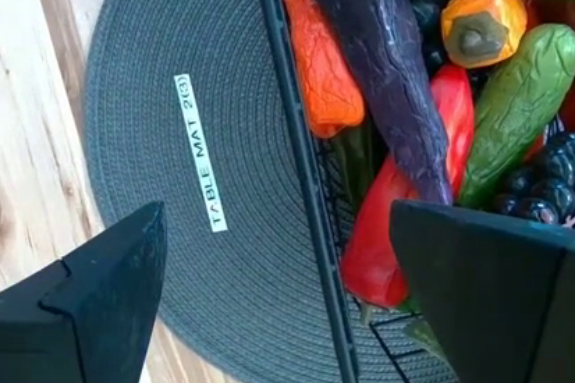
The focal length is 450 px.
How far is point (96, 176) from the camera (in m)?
0.273
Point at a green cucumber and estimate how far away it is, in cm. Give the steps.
Position in the image: (529, 82)
Endpoints: (465, 173), (572, 30)
Span in the image = sqrt((572 - 465)**2 + (173 - 30)**2) = 179 px
Real span ~ 8.1 cm
Distance from the camera = focal length * real span / span in the image = 450 * 8.1 / 179 = 20.4 cm
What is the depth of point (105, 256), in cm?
7.4
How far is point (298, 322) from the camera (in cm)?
28.2
